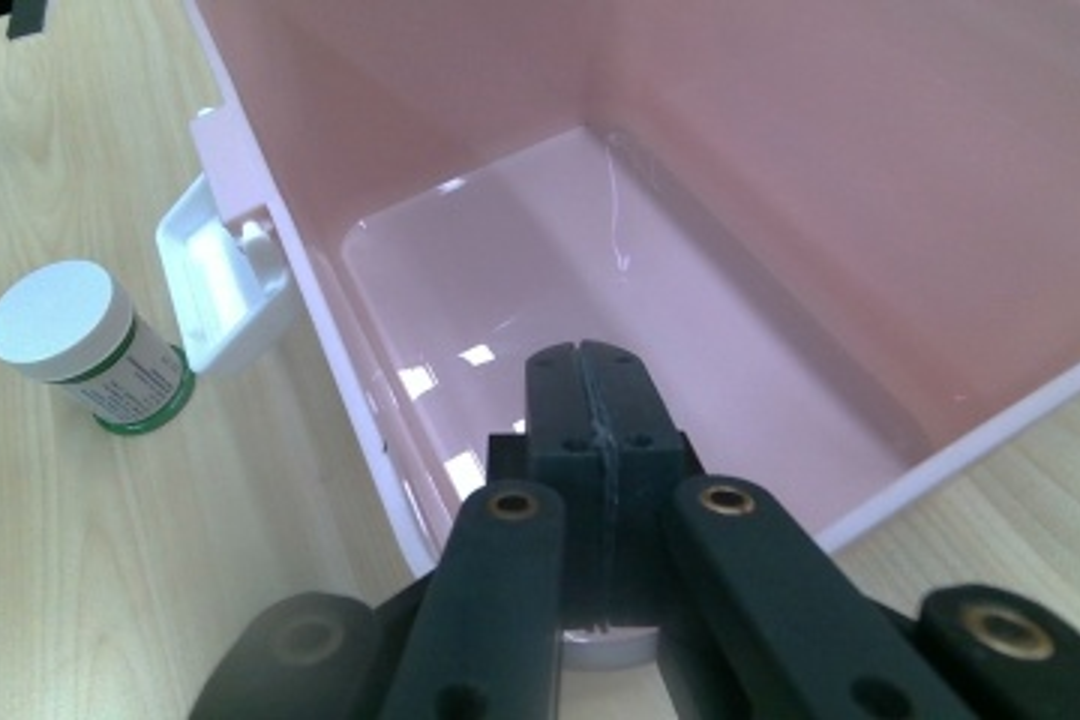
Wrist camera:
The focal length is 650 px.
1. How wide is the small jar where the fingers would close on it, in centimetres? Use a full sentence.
Side to side, the width of the small jar is about 3.4 cm.
